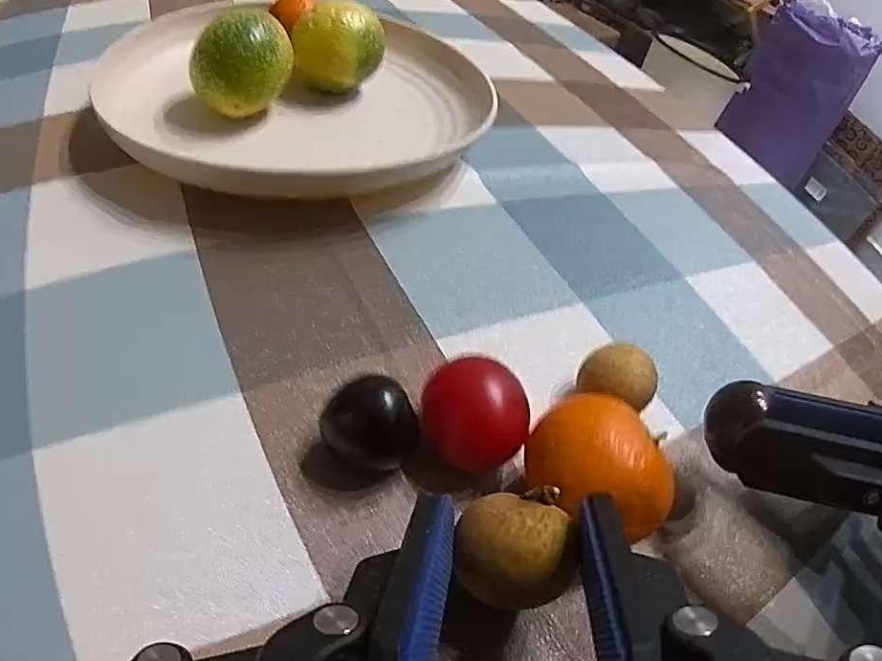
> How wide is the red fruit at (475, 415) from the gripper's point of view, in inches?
Roughly 1.1 in.
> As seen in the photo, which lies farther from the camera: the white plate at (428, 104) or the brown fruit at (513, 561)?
The white plate is the farther one.
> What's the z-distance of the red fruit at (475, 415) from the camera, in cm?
Close to 14.6 cm.
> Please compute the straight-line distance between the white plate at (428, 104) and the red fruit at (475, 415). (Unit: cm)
The distance is about 20.9 cm.
